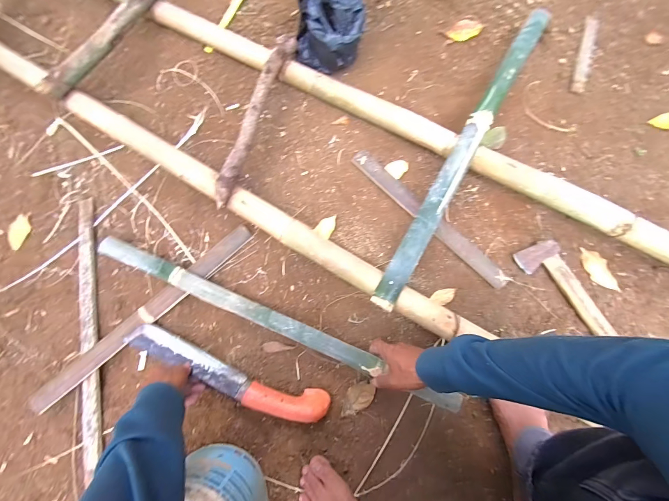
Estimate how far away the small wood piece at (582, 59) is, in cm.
73.4
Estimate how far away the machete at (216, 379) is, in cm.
55.0
